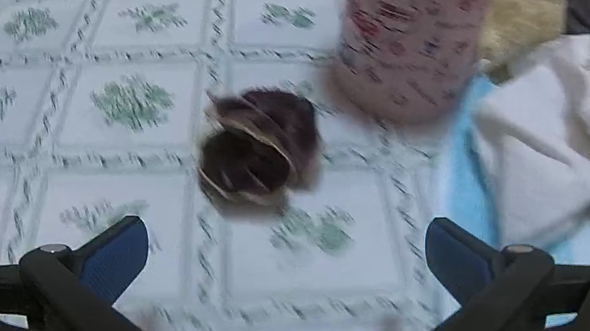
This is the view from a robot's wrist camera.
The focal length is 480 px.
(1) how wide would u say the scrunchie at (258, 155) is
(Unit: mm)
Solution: 60 mm
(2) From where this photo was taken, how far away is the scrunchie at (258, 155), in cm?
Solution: 22.1 cm
